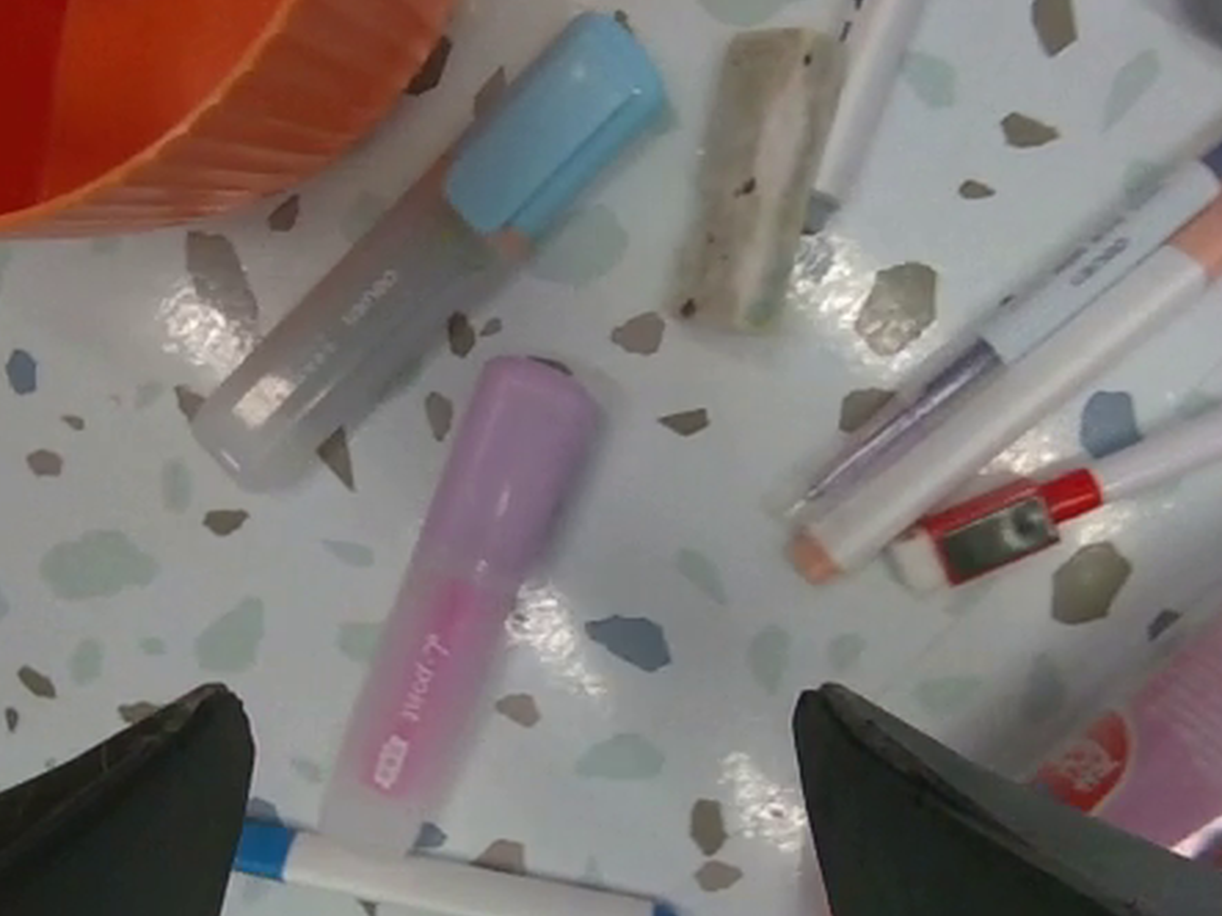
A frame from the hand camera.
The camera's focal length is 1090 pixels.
### After a quarter turn clockwise, is the small beige block seen at 754,177 below or above the lilac marker seen at 467,594?
A: above
B: below
B

### If the picture were mirrored horizontally, on which side of the small beige block seen at 754,177 would the blue-capped marker seen at 428,274 show up, left or right?
A: right
B: left
A

### If fog creeps into the image from the bottom edge, which of the lilac marker seen at 467,594 or the blue-capped marker seen at 428,274 is swallowed first?
A: the blue-capped marker
B: the lilac marker
B

